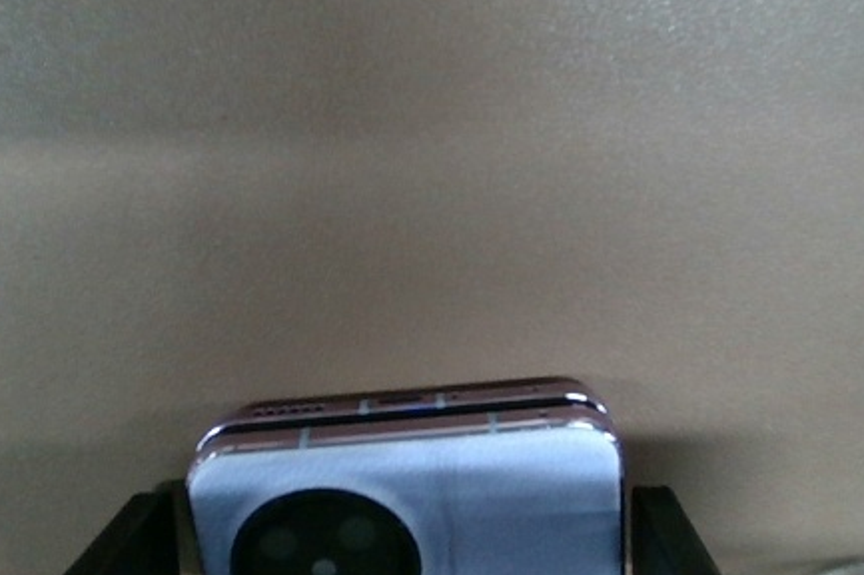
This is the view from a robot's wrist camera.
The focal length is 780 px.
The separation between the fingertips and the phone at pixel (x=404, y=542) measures 3 centimeters.
